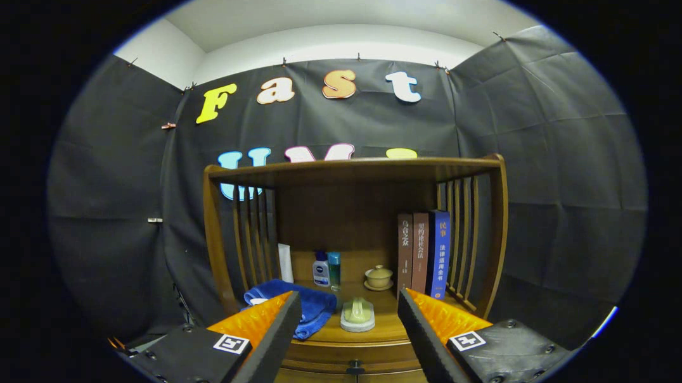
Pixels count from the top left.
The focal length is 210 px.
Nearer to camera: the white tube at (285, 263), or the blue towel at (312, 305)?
the blue towel
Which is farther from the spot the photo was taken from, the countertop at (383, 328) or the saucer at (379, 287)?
the saucer
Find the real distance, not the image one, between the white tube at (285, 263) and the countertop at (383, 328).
362 millimeters
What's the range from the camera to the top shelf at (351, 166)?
339 millimeters
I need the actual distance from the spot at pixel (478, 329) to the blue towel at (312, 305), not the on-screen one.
411 millimeters
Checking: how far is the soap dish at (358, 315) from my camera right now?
349 millimeters
